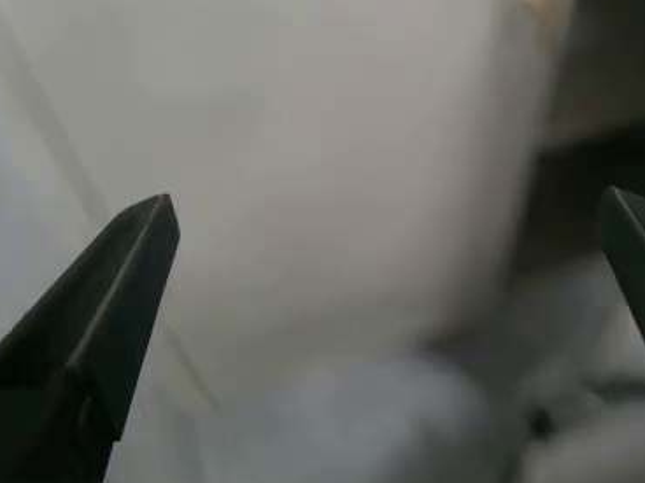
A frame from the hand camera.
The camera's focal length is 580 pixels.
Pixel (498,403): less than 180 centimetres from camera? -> Yes.
